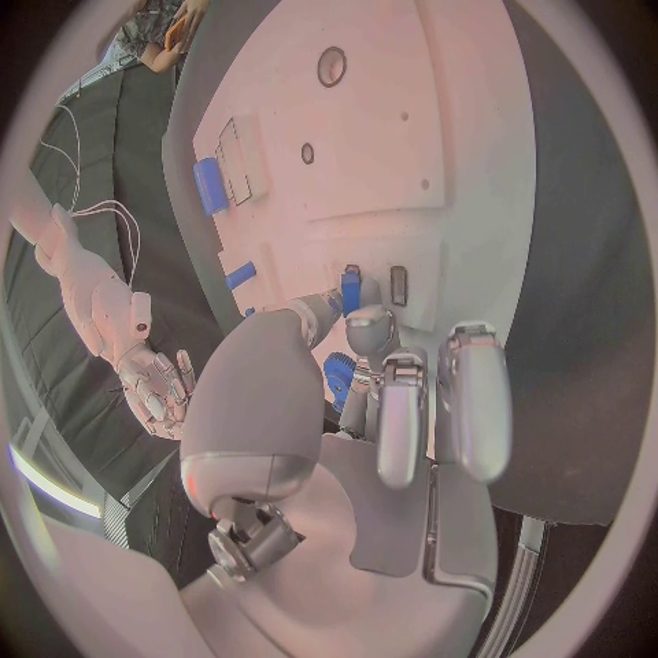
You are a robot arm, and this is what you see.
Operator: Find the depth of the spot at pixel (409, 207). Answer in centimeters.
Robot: Approx. 8.9cm.
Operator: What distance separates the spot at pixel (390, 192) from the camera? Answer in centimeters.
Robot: Approx. 9.2cm.
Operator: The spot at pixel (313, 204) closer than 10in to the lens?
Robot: Yep.
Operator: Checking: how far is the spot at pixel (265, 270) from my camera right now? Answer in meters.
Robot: Approx. 0.206m.
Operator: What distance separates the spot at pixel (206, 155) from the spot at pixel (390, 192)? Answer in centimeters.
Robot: Approx. 27.7cm.
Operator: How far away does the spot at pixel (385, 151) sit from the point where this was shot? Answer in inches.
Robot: Approx. 3.2in.
